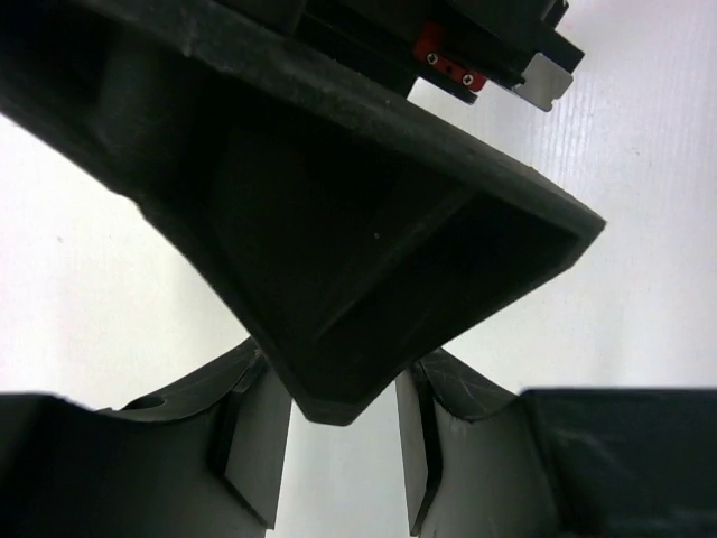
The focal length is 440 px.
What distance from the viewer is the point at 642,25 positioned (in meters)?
0.278

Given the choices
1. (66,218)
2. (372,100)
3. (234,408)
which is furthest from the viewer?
(66,218)

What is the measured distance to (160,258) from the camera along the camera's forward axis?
295mm

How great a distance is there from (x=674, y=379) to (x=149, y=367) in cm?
36.3

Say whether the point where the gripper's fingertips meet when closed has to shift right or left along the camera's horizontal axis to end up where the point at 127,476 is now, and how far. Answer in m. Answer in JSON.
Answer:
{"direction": "left", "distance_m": 0.021}

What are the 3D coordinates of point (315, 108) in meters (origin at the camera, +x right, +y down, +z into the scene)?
(-0.006, -0.021, 0.054)

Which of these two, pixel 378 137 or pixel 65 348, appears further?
pixel 65 348

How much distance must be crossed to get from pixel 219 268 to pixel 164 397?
0.029 metres

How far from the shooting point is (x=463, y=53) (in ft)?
0.277

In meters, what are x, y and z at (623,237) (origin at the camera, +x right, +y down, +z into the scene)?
(0.175, -0.025, 0.290)

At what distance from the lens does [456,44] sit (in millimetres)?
85

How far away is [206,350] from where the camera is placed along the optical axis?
0.984 feet

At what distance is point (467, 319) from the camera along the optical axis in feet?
0.272

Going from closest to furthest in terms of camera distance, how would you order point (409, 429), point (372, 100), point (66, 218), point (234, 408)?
1. point (372, 100)
2. point (234, 408)
3. point (409, 429)
4. point (66, 218)

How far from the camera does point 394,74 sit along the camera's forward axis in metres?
0.095

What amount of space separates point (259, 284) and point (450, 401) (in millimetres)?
38

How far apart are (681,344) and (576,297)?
81 mm

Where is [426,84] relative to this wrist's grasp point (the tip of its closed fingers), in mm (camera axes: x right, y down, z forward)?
(48, -140, 133)

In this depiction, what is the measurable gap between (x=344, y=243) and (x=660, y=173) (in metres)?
0.299

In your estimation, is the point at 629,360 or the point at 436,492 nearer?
the point at 436,492

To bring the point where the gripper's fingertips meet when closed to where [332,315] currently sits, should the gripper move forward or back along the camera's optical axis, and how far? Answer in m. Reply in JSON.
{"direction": "back", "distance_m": 0.067}

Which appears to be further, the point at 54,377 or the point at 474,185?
the point at 54,377

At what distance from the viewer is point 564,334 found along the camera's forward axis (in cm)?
29.6

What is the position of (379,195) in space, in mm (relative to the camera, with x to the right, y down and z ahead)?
(3, -12, 69)

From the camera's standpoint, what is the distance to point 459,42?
8.4cm

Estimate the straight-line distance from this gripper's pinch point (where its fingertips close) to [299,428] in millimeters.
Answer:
183

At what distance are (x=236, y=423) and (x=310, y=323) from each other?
2.3cm
